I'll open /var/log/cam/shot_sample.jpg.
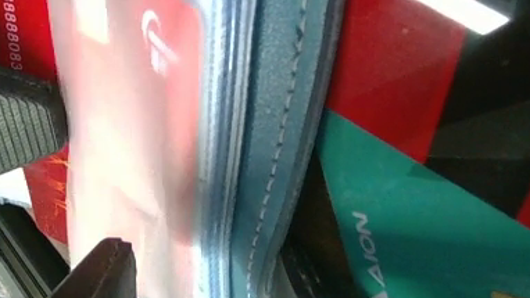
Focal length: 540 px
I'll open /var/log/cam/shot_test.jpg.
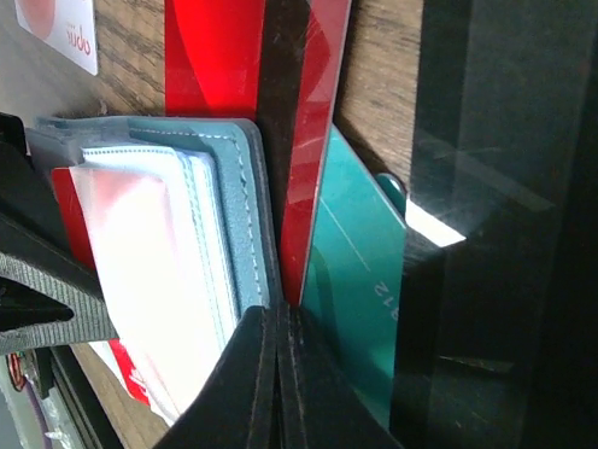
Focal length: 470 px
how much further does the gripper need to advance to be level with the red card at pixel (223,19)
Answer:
2.3 cm
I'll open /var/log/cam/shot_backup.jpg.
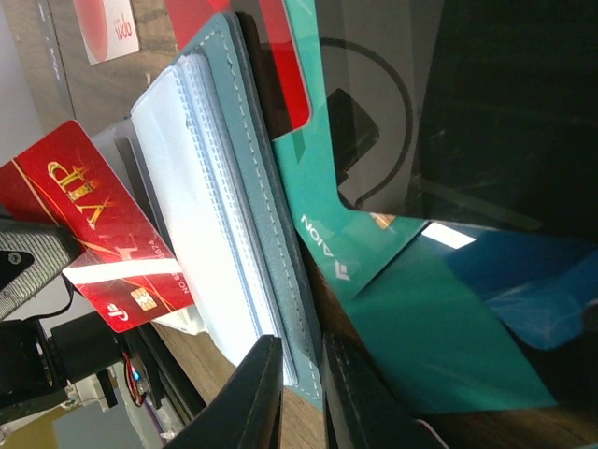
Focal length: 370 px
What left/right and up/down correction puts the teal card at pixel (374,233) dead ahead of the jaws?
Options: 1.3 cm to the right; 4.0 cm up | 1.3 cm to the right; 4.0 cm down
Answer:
1.3 cm to the right; 4.0 cm up
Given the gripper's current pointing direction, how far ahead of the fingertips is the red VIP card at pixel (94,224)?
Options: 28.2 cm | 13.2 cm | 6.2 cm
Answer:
6.2 cm
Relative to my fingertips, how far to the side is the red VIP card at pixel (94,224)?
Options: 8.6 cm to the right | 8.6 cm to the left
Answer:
8.6 cm to the left
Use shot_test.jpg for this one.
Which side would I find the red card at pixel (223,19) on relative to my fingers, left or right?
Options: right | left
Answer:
left
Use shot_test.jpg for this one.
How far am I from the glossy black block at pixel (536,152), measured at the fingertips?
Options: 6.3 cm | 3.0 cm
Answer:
6.3 cm
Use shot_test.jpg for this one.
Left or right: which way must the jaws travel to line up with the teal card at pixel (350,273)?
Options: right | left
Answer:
right
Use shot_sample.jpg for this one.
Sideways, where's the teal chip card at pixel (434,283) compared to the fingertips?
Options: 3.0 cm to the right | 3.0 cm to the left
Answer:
3.0 cm to the right
